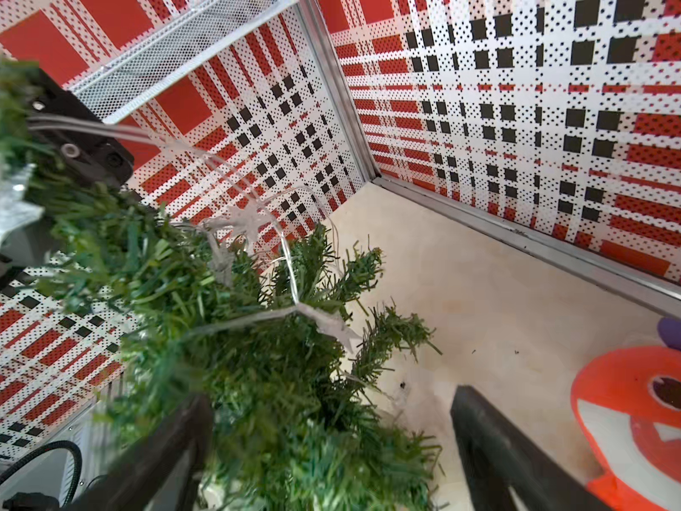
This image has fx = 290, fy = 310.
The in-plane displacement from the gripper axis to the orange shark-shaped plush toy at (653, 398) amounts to 0.245 m to the right and 0.102 m down.
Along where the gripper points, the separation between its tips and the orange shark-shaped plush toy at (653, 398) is 0.086 m.
